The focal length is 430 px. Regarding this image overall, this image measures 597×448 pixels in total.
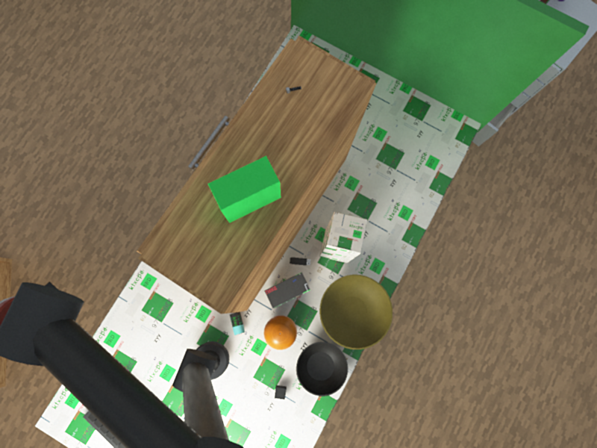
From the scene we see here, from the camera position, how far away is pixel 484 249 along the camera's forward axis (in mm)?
1956

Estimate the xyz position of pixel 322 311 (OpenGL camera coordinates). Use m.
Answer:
(0.055, -0.203, -0.991)

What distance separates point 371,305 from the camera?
103.1cm

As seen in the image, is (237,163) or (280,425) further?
(280,425)

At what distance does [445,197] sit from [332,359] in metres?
1.242

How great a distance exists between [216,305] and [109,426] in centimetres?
26.5

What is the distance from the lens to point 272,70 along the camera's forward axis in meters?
0.731

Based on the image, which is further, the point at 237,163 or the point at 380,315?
the point at 380,315

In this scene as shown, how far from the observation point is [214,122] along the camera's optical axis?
203.6 centimetres

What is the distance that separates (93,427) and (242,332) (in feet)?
1.271

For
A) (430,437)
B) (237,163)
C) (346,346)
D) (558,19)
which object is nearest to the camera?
(237,163)

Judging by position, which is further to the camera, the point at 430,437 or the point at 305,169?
the point at 430,437

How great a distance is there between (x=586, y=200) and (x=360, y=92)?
5.917ft

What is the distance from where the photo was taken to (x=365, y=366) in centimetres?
184.5

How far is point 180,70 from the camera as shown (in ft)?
6.827

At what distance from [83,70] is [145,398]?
209.3cm

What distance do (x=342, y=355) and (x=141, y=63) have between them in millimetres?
1774

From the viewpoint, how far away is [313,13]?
1.086m

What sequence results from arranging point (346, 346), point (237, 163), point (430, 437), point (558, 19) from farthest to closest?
point (430, 437) > point (346, 346) > point (558, 19) > point (237, 163)

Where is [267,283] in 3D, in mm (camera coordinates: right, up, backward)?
(-75, -144, -1040)

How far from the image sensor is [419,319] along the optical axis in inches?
74.33

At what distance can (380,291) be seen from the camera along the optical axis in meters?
1.007

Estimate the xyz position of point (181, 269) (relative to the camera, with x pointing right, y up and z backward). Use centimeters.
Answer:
(-18.0, -6.9, -65.7)
